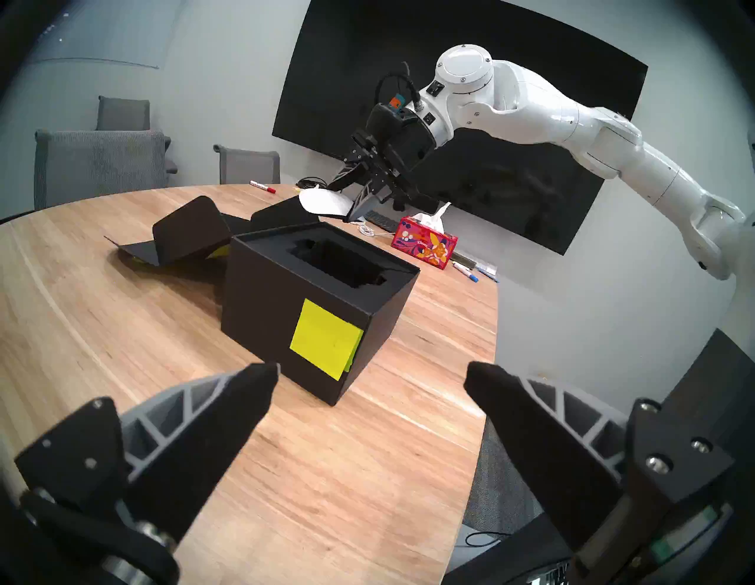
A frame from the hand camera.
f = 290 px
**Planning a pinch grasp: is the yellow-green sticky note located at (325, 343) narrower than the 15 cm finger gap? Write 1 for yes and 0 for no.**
1

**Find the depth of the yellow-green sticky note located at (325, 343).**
The yellow-green sticky note located at (325, 343) sits about 35.4 cm away.

